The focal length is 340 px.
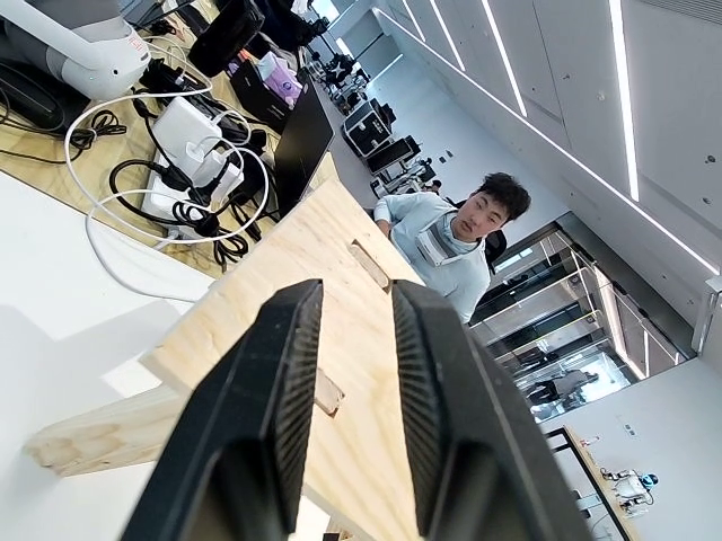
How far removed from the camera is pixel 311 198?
0.702 ft

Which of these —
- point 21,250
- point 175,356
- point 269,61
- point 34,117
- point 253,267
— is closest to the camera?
point 175,356

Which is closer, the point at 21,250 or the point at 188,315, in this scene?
the point at 188,315

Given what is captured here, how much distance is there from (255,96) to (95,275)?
86.6 cm

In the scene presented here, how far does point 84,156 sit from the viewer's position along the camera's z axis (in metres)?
0.434

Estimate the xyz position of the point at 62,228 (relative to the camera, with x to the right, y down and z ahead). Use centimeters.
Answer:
(-30.7, -5.3, 35.4)

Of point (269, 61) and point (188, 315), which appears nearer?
point (188, 315)

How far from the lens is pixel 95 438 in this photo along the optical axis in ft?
0.692

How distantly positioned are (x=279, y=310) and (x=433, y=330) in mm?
33

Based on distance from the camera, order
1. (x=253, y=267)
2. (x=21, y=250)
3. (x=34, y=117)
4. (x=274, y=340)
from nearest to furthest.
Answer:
(x=274, y=340), (x=253, y=267), (x=21, y=250), (x=34, y=117)

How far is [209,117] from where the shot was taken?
1.887 feet

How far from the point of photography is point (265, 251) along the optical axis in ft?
0.542

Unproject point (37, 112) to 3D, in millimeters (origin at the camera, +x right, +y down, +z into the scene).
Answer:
(-377, -197, 394)

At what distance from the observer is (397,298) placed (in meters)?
0.083

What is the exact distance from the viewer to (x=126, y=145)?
0.508 metres

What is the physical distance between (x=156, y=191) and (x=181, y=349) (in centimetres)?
40.9

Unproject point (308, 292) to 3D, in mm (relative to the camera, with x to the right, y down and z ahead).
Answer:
(-12, 3, 82)

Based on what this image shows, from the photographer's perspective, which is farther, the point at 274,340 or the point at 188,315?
the point at 188,315

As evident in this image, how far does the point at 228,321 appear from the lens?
5.20 inches

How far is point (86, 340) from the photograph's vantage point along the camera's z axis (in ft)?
1.025

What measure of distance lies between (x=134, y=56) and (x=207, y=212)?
0.221 meters

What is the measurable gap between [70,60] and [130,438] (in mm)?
445

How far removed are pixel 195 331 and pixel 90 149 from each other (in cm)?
47.8
